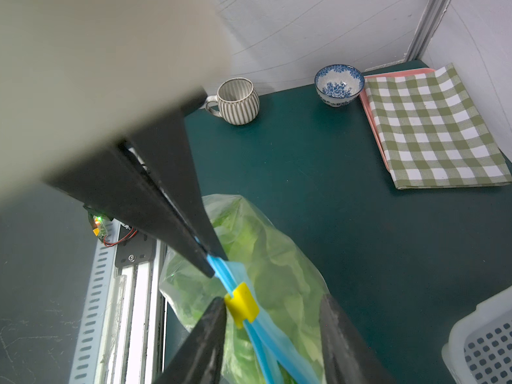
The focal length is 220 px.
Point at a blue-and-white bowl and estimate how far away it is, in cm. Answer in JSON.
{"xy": [338, 81], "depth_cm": 58.3}
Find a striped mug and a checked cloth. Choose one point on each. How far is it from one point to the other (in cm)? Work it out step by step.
Striped mug: at (234, 97), depth ≈ 57.1 cm
Checked cloth: at (438, 144), depth ≈ 49.7 cm
Gap in the image plane ≈ 49.1 cm
Depth gap = 57.1 - 49.7 = 7.4 cm
Distance = √(gap in the image plane² + depth gap²) = √(49.1² + 7.4²) = 49.7 cm
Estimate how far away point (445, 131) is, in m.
0.514
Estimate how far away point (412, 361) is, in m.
0.322
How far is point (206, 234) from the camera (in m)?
0.098
